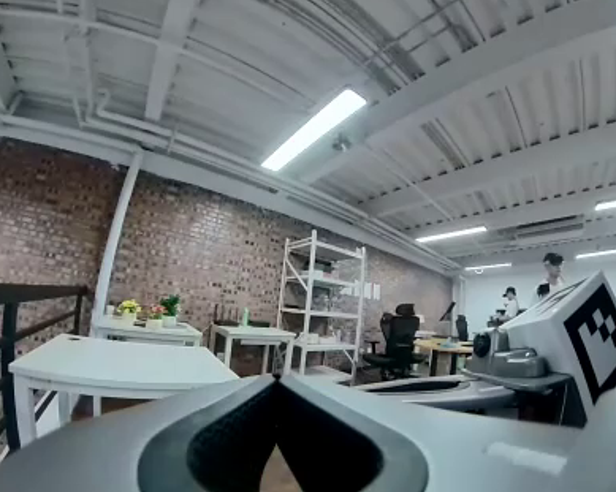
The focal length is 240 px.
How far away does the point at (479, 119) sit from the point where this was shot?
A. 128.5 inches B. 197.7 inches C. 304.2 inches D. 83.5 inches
D

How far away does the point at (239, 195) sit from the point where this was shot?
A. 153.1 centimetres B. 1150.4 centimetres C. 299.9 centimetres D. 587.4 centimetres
C

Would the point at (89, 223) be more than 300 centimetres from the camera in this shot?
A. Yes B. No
B

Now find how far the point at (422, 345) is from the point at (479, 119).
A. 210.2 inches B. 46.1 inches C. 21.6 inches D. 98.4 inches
D

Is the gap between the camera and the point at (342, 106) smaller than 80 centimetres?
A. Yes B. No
B

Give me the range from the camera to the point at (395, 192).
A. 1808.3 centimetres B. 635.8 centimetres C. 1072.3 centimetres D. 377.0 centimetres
D

